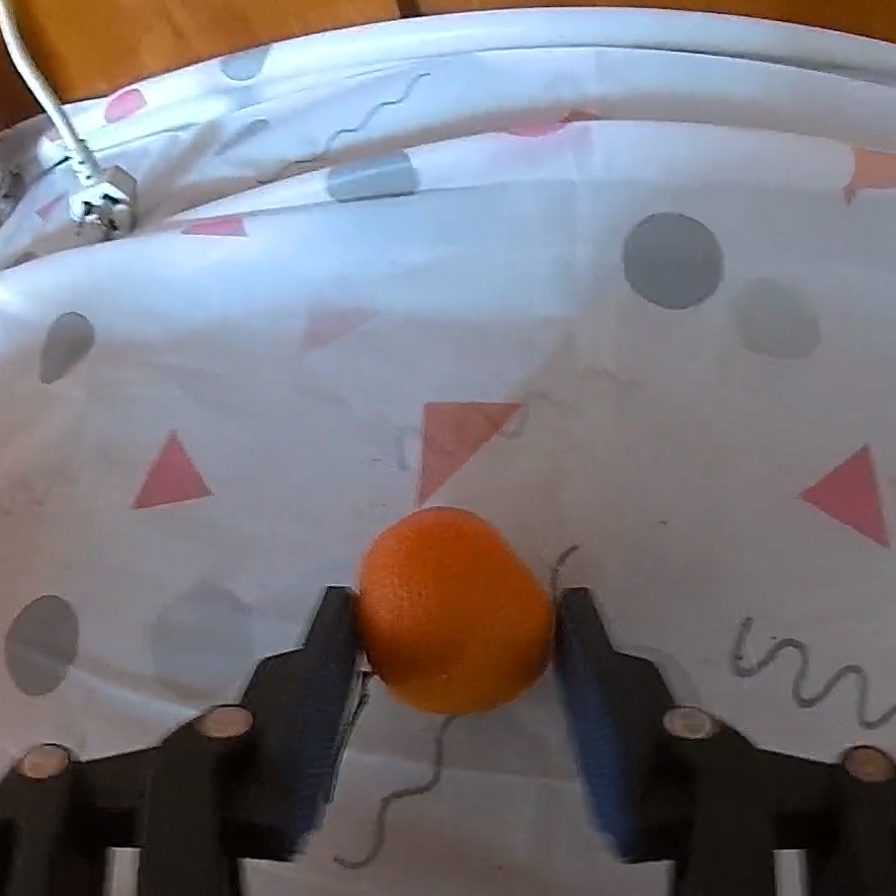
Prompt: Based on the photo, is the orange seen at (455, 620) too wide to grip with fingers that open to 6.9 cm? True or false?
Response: false

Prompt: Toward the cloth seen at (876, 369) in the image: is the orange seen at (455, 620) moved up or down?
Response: up

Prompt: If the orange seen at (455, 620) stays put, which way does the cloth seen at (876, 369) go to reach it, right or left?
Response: left

